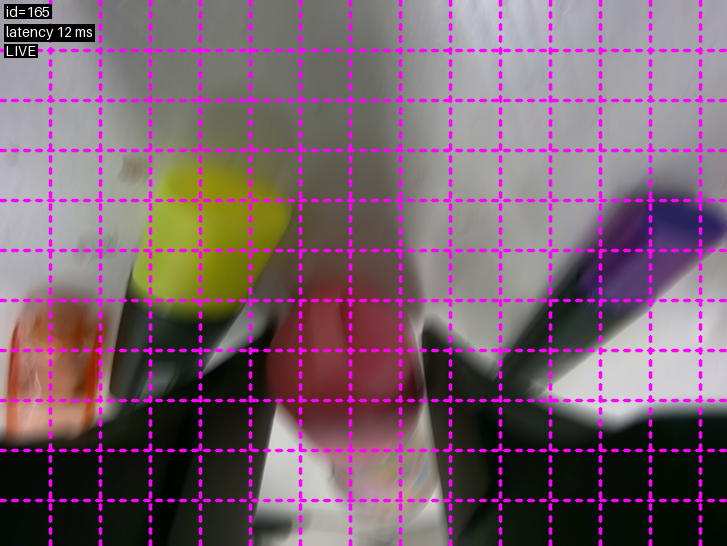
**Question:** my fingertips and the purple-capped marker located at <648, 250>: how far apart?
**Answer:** Around 9.0 cm.

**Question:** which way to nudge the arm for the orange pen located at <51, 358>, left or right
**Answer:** Left.

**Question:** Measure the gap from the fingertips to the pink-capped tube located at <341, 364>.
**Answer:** Around 3.4 cm.

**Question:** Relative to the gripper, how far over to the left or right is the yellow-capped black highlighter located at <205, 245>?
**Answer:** 2.6 cm left.

